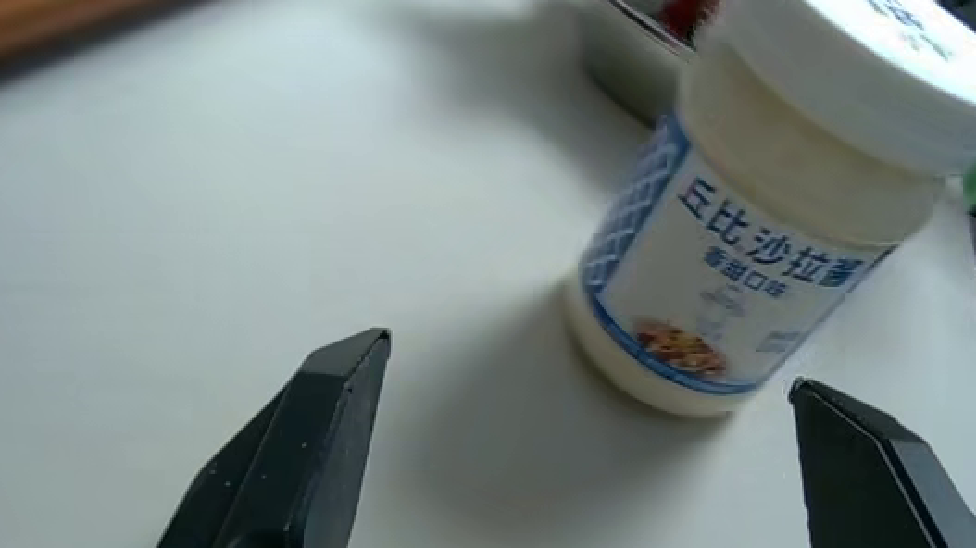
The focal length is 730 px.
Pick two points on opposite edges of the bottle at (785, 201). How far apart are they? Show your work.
Actual size ≈ 5.1 cm
Opposite edges: (675, 113), (870, 269)
Apparent size = √((870 − 675)² + (269 − 113)²) = 250 px
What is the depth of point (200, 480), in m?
0.07
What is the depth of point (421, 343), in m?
0.18
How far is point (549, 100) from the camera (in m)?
0.27
